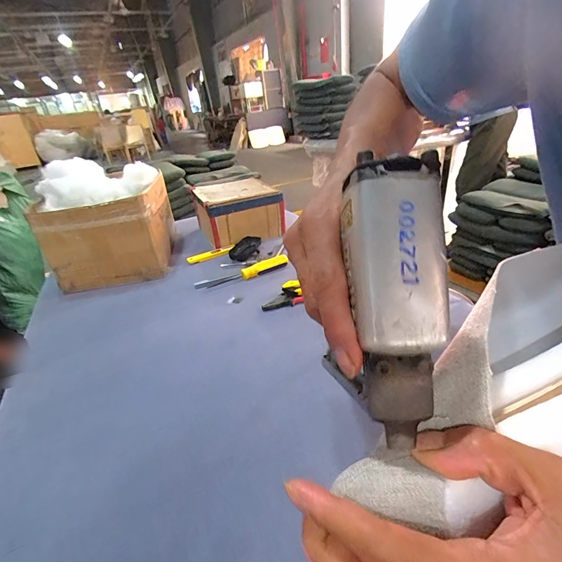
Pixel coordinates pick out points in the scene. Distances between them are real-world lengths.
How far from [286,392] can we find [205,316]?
9.68 inches

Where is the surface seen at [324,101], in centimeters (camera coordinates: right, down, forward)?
(29.0, -119.7, 224.6)

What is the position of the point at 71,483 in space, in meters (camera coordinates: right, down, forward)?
(-0.230, 0.223, 0.370)

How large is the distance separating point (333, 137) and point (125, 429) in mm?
2326

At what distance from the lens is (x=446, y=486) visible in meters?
0.153

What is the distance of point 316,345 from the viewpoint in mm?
534

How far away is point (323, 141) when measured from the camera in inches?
92.21

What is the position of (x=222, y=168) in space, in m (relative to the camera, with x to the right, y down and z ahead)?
(-0.453, -0.870, 2.586)

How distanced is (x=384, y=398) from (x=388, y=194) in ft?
0.310

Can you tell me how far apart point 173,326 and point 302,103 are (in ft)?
7.091

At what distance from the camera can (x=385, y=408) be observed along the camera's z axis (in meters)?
0.158

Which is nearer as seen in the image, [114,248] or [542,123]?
[542,123]

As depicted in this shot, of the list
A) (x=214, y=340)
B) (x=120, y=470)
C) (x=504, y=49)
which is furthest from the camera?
(x=214, y=340)

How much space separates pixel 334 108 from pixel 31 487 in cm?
241.5

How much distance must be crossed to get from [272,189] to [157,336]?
20.86 inches

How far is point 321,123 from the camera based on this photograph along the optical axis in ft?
7.616

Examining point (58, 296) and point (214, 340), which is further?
point (58, 296)

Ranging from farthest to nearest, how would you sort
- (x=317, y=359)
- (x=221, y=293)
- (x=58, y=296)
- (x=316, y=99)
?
(x=316, y=99) > (x=58, y=296) > (x=221, y=293) > (x=317, y=359)

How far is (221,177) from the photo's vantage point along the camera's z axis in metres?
2.475

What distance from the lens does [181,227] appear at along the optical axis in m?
1.199

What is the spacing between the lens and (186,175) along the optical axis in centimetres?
229.9

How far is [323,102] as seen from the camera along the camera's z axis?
2.247 meters

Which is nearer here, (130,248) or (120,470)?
(120,470)
